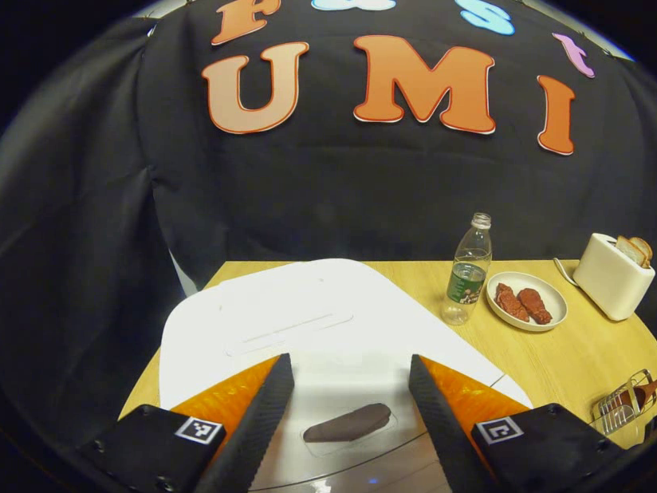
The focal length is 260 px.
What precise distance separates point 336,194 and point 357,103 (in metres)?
0.28

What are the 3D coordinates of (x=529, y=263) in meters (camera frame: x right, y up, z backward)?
(0.589, -0.047, -0.581)

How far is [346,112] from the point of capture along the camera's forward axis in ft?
1.77

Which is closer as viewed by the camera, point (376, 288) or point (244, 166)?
point (376, 288)

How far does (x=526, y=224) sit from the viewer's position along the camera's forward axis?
23.49 inches

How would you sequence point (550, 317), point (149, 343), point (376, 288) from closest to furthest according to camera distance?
point (376, 288), point (550, 317), point (149, 343)

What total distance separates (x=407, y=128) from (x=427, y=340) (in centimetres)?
56.1

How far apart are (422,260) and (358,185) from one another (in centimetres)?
31.4

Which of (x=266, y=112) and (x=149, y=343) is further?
(x=149, y=343)

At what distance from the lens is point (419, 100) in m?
0.49

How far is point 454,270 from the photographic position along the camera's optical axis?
1.246 ft

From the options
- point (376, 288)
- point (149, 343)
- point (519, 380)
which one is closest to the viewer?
point (376, 288)

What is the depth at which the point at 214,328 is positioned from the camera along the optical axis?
0.20m

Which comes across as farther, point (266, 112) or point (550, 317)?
point (266, 112)

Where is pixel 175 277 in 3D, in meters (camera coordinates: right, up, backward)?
(-0.596, -0.124, -0.858)

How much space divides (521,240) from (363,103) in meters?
0.64

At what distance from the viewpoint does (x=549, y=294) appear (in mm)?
412

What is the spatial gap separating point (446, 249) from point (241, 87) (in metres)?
0.78

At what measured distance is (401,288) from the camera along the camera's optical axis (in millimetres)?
542

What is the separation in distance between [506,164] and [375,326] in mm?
640

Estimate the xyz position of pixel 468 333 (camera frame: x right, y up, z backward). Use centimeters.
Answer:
(25.1, -17.6, -38.5)

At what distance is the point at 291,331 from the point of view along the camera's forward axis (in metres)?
0.19

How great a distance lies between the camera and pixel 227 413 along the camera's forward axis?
7.8 centimetres
